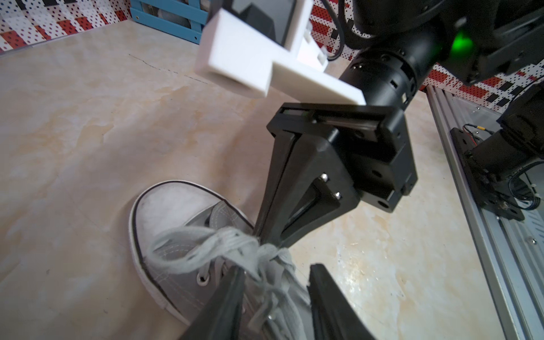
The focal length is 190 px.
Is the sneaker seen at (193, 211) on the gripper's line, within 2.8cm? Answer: No
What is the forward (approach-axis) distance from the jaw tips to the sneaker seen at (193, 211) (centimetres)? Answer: About 6.7cm, forward only.
